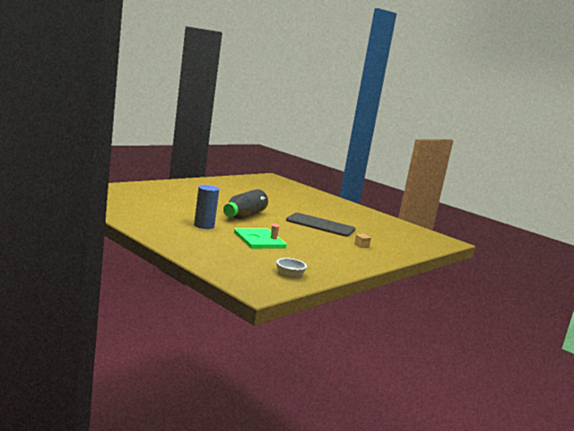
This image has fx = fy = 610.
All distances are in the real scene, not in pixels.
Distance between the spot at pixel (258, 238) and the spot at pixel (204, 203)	5 inches
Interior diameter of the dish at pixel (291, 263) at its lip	2 inches
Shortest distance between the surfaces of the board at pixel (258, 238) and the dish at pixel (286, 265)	4 inches
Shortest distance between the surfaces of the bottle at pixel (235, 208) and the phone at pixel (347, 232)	2 inches
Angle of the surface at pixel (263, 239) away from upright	89°
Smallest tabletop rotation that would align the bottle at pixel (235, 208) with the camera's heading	23°
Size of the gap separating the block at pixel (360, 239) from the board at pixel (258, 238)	7 inches
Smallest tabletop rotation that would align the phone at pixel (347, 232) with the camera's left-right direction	21°
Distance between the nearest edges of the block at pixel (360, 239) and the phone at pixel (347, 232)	2 inches
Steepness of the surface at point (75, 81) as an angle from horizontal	90°
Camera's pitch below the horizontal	16°
